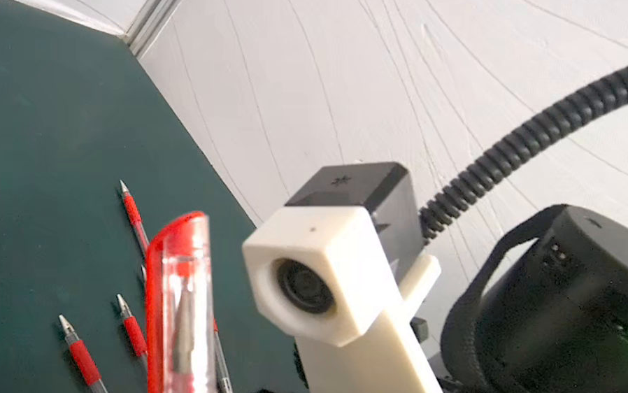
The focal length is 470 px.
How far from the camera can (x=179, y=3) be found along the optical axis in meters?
0.771

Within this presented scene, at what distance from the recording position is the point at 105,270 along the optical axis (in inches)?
14.28

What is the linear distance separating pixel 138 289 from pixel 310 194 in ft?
0.948

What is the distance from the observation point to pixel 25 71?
0.456 metres

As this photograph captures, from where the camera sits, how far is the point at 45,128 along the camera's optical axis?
1.380 feet

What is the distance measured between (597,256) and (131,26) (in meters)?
0.755

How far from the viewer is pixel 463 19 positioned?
0.655 meters

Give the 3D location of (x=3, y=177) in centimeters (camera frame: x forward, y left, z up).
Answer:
(33.4, 24.8, 1.7)

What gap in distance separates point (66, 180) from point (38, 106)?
93 millimetres

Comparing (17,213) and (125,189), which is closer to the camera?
(17,213)

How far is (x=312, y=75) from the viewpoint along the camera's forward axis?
0.708m

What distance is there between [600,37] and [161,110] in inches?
20.00

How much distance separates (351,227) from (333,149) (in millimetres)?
575

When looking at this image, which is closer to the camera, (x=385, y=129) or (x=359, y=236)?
(x=359, y=236)

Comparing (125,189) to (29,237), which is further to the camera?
(125,189)

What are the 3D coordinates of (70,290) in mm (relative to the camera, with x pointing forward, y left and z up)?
(317, 182, -65)

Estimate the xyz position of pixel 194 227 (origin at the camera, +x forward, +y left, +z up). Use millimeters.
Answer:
(83, 22, -5)

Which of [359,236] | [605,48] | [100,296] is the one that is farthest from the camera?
[605,48]

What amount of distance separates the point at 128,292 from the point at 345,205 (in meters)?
0.294

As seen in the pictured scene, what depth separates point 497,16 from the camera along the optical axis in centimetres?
64.5

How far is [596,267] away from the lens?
169 millimetres

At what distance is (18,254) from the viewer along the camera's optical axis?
29.8 centimetres

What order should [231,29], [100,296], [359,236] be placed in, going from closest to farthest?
[359,236] < [100,296] < [231,29]
